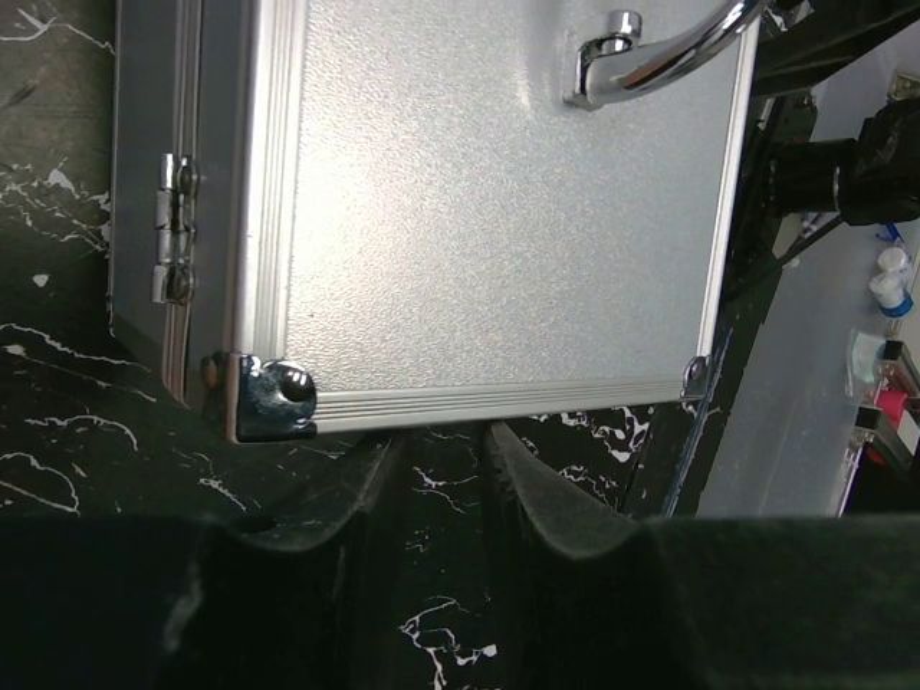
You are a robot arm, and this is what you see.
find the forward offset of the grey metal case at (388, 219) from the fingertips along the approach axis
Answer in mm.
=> approx. 12mm
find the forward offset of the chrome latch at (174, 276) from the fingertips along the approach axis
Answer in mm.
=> approx. 10mm
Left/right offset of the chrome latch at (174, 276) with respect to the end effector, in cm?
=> left 5.9cm
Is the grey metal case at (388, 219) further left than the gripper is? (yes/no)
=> yes
